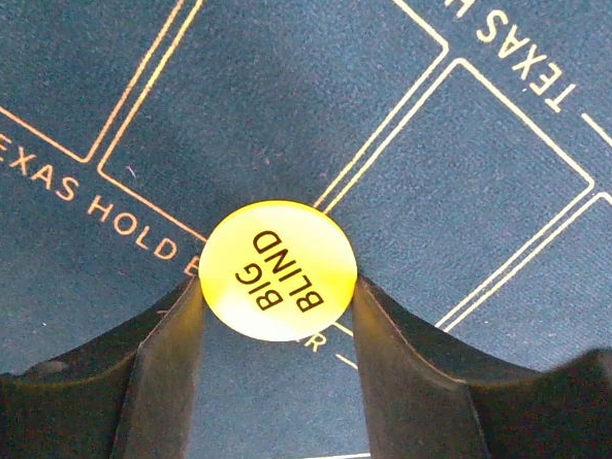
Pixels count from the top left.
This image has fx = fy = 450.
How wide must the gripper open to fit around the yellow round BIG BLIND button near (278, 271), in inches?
1.9 inches
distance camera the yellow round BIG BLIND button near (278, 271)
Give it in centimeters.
13.7 centimeters
